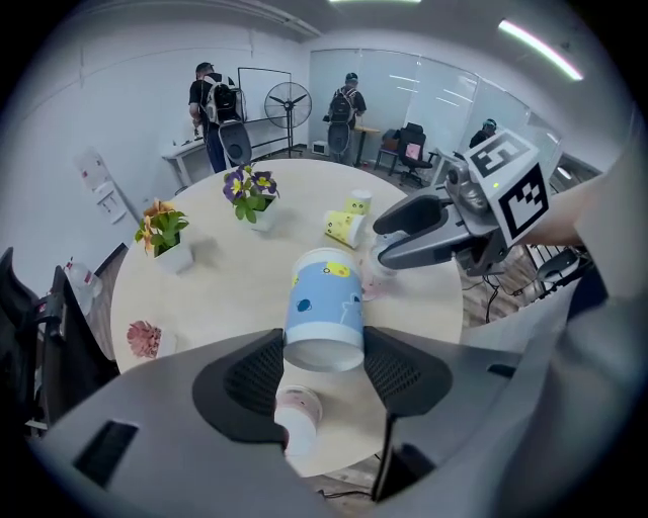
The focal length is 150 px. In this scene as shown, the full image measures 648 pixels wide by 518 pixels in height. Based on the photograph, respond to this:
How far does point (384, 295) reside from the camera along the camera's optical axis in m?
0.268

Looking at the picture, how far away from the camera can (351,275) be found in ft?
0.361

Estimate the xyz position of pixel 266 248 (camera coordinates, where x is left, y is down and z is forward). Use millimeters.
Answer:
(120, -16, 321)

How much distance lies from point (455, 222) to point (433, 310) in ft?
0.691

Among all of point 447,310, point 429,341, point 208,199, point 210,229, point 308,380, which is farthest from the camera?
point 208,199

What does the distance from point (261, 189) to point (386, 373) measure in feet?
0.991

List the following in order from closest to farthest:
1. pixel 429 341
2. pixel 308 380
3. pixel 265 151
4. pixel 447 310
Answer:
1. pixel 429 341
2. pixel 308 380
3. pixel 447 310
4. pixel 265 151

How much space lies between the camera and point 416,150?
2.109m

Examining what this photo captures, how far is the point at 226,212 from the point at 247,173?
20.5cm

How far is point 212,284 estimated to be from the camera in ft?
0.845

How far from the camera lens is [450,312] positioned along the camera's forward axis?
0.248m

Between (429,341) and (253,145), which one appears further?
(253,145)

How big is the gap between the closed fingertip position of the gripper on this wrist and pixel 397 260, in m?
0.098

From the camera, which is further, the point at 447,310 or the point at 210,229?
the point at 210,229

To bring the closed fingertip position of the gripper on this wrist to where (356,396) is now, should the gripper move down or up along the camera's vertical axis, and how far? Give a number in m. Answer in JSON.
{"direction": "down", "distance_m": 0.145}

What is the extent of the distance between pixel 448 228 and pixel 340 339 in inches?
5.68

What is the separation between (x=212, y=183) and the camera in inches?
20.05

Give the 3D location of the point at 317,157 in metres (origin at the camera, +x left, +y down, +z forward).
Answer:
(0.098, -2.084, 2.910)

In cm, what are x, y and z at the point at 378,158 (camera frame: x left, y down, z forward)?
(-109.3, -190.2, 259.2)

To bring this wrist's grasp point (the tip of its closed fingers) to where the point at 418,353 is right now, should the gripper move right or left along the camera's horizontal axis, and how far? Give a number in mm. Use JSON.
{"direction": "right", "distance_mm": 32}

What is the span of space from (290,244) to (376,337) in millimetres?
284

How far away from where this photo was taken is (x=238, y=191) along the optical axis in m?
0.244

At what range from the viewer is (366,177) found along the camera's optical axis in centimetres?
58.8

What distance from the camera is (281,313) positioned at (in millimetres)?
239

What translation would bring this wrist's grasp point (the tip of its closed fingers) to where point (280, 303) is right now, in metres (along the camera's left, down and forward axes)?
(0.078, 0.028, 0.140)

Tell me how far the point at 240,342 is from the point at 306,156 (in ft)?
11.738

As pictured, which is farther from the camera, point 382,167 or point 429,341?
point 382,167
